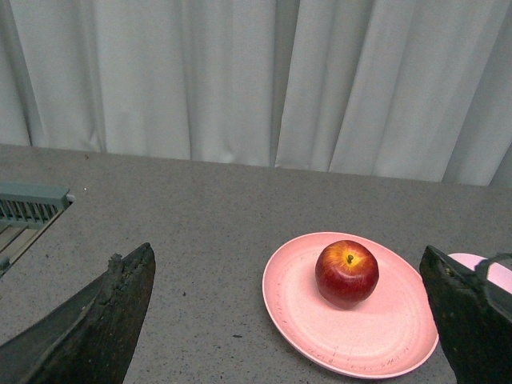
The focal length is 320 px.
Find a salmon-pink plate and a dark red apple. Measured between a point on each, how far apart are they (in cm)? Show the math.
Salmon-pink plate: at (309, 319), depth ≈ 40.5 cm
Dark red apple: at (346, 271), depth ≈ 39.1 cm
Offset across the image ≈ 7.8 cm
Depth offset = 40.5 - 39.1 = 1.4 cm
Total distance = √(offset across the image² + depth offset²) = √(7.8² + 1.4²) = 7.9 cm
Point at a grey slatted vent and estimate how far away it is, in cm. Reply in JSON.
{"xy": [32, 203], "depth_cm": 60.6}
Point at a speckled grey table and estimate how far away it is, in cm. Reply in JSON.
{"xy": [183, 208], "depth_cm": 59.8}
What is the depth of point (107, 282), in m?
0.078
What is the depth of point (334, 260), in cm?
40.3
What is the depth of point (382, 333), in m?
0.395
